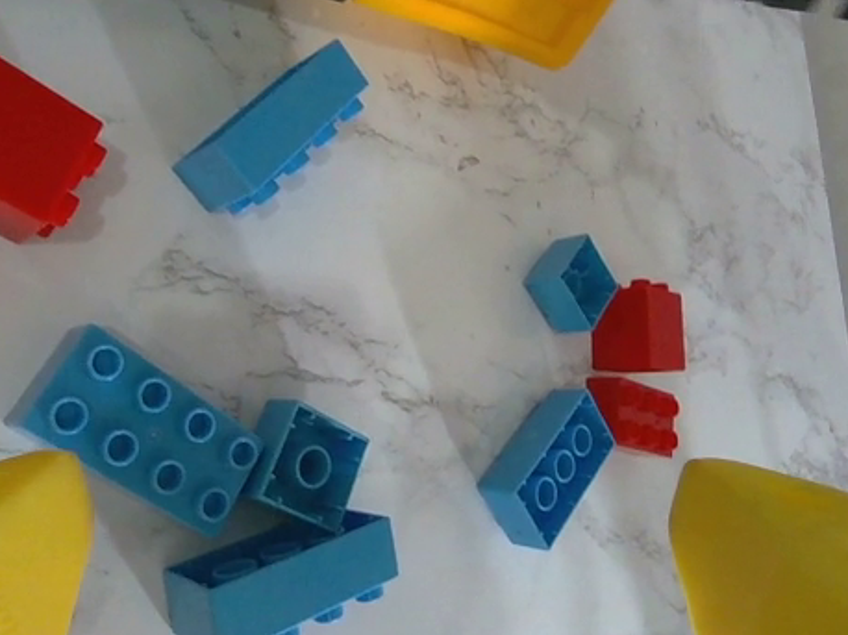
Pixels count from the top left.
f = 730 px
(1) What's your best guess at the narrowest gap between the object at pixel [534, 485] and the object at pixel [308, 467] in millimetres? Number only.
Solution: 75
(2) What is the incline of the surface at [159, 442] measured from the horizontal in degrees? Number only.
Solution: 4
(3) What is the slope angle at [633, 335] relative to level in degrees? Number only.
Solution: 88
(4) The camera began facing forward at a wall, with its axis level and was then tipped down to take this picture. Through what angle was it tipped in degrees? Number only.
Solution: 48
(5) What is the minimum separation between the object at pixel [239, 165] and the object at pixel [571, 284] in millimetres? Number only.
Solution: 123
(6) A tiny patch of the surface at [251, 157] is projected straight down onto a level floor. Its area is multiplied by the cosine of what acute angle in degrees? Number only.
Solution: 1
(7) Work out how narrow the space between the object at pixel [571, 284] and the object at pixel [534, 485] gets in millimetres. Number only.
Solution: 28
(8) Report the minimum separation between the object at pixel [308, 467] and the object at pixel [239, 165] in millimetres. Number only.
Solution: 60
